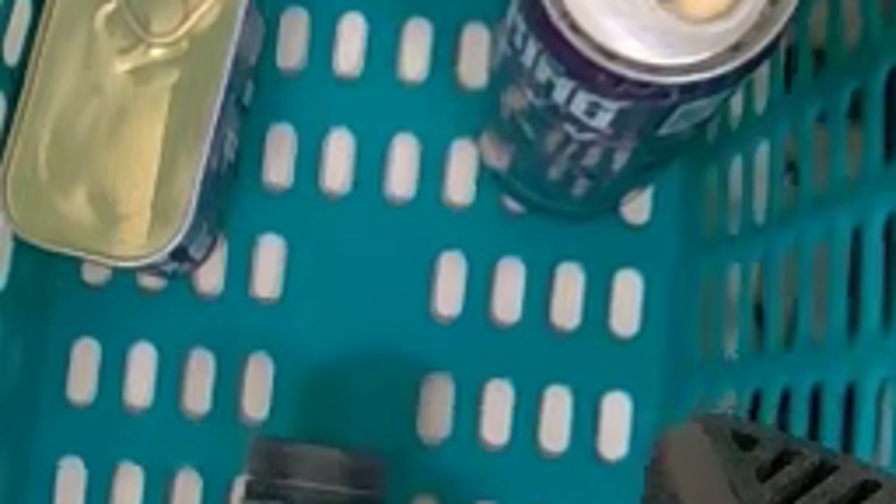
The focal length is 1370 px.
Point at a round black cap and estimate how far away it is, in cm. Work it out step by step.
Position in the image: (292, 474)
Edge pixels: (245, 469), (381, 481)
Size in pixels = √((381 - 245)² + (481 - 469)²) = 137 px
Actual size ≈ 3.7 cm
Depth = focal length × actual size / size in pixels = 1370 × 3.7 / 137 = 37.0 cm
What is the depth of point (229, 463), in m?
0.417
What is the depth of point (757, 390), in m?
0.337
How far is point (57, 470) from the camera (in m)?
0.422
